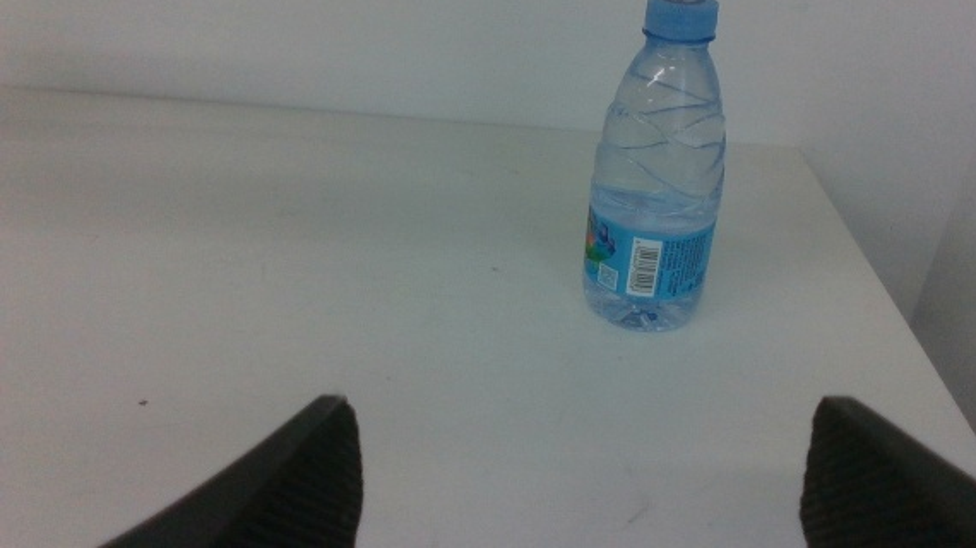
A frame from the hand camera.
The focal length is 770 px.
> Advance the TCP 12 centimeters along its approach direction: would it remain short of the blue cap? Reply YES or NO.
YES
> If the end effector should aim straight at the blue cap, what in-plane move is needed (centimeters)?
5.2 centimeters to the right and 4.6 centimeters up
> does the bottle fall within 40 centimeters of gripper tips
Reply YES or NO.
YES
